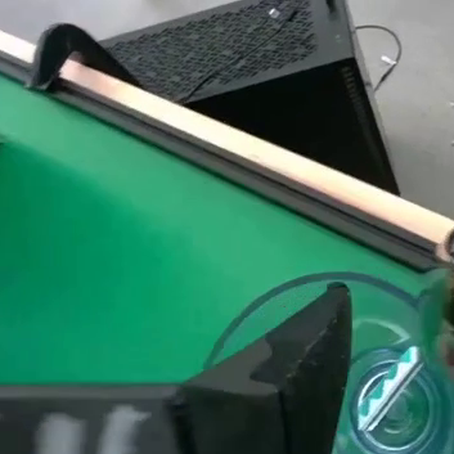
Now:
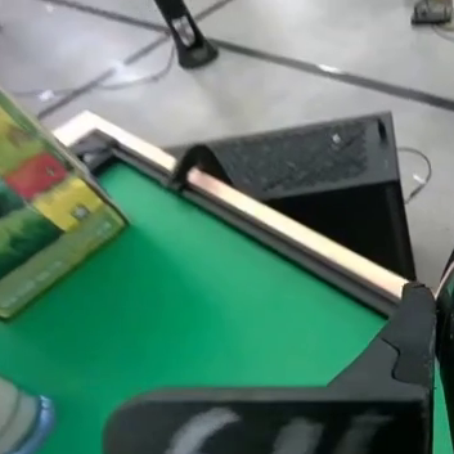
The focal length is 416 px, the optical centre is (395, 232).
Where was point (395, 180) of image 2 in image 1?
[350, 58]
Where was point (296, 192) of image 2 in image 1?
[236, 86]
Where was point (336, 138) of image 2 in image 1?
[274, 13]
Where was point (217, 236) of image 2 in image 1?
[115, 147]
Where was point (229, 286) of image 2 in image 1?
[136, 209]
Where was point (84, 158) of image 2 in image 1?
out of view
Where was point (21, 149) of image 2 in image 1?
out of view
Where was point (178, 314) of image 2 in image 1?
[77, 251]
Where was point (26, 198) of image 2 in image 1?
out of view
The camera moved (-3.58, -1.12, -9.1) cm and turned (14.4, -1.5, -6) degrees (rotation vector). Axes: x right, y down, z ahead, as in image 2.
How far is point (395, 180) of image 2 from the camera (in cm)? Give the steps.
Match in image 1: (350, 58)
Lens distortion: small
Corrected for the turn = (350, 58) rotated by (-14.4, 1.5, 6) degrees = (376, 169)
Shift in x = 376 - 395 = -19 px
Pixels from centre = 376 - 395 = -19 px
Depth = (focal length · move right - pixels from centre · move ahead) / shift = (416 · (-3.58) - (-19) · (-9.1)) / (-19) = (-1489.28 - 172.9) / (-19) = -1662.18 / (-19) = 87.5 cm
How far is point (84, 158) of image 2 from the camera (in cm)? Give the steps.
Match in image 1: out of view, so can't triangulate
Estimated depth ≈ 57.0 cm
